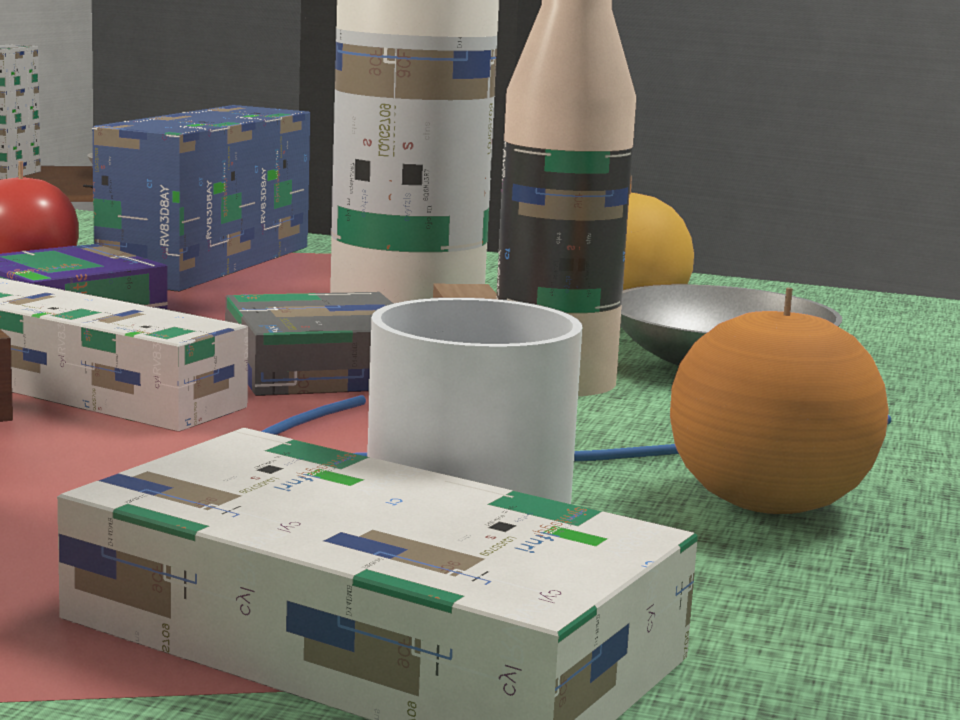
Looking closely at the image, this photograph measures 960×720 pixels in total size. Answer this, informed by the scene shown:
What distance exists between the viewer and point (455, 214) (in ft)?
2.863

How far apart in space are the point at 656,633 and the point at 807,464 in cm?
14.3

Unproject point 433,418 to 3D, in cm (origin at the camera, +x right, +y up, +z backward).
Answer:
(-1.5, -1.9, -51.4)

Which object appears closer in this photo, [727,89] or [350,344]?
[350,344]

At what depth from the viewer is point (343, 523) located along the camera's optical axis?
0.461m

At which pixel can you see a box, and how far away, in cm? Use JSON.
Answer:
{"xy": [203, 189], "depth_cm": 94.2}

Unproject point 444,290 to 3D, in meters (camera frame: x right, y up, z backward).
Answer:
(-0.018, 0.036, -0.828)

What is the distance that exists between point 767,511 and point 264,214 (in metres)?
0.509

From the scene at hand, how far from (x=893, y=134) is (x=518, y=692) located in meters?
2.855

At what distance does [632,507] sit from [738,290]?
0.300 meters

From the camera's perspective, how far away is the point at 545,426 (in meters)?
0.522

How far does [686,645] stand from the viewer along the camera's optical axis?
0.475m

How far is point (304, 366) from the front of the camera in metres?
0.731

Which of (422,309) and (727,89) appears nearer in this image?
(422,309)

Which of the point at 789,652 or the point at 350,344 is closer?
the point at 789,652

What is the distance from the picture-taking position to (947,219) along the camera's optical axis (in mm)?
3079

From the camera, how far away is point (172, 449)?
0.648 meters

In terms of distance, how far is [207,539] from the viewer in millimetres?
447
